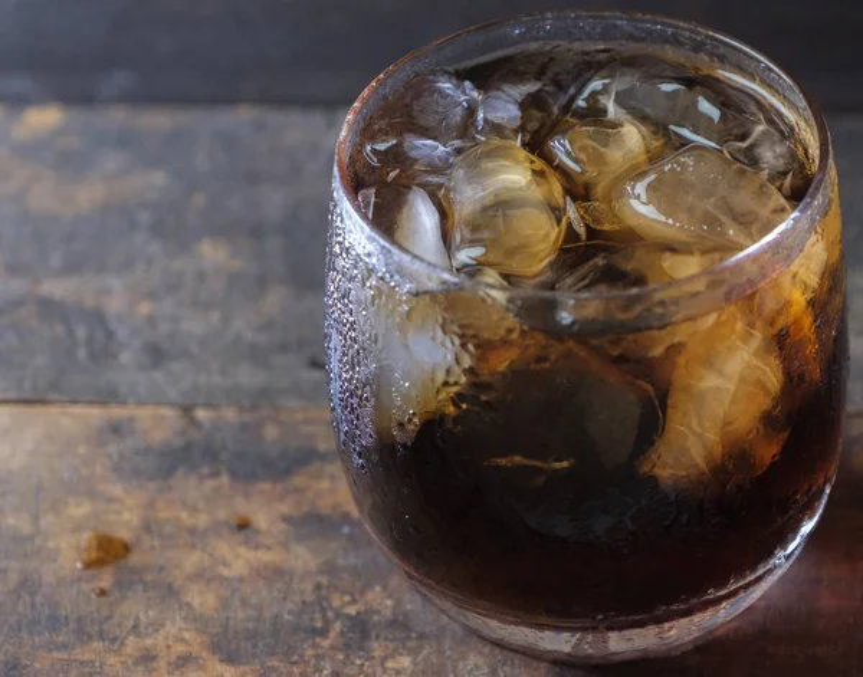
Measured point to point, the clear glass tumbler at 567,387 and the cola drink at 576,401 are 0.3 cm apart.
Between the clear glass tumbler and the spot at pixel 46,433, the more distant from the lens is the spot at pixel 46,433.
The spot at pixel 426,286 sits 31.0 cm from the camera.
